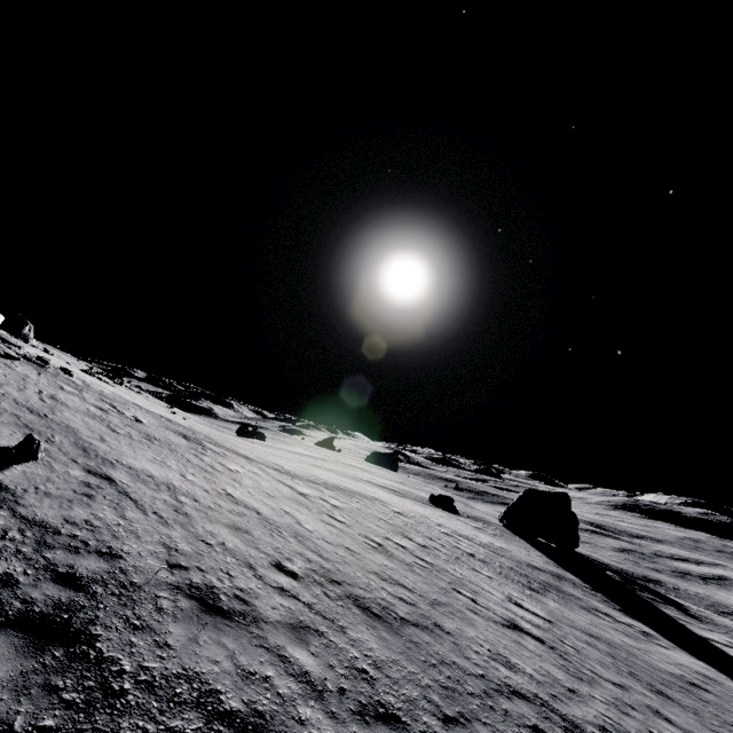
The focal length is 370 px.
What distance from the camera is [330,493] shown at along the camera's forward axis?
2192 cm

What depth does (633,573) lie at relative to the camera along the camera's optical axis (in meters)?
77.2

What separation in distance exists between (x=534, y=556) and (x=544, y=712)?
26.3 metres

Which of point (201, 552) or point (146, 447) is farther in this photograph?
point (146, 447)

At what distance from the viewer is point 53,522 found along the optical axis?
743 cm

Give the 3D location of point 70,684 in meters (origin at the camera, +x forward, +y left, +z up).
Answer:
(4.48, 3.62, -3.89)

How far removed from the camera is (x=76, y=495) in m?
8.80

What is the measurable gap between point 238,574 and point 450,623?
624 centimetres

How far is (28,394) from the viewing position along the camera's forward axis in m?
14.0

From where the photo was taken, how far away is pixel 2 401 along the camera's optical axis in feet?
40.1

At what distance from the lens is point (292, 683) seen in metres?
5.89

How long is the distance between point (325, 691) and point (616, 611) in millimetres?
24932

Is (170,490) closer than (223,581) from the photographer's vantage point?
No

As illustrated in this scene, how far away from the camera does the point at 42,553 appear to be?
6465 mm

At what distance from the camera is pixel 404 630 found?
8969 millimetres

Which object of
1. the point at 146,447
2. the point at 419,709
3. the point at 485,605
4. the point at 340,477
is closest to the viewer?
the point at 419,709

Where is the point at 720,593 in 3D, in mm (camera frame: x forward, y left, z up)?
(79625, -77012, -49392)

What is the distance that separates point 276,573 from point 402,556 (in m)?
7.23

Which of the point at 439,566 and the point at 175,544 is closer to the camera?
the point at 175,544

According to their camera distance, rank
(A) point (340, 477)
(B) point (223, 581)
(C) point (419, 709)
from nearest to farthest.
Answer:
(C) point (419, 709)
(B) point (223, 581)
(A) point (340, 477)

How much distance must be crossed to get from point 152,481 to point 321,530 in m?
6.03

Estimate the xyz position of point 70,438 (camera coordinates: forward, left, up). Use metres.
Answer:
(12.05, 9.73, -2.35)

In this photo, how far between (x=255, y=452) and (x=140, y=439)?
13106 millimetres
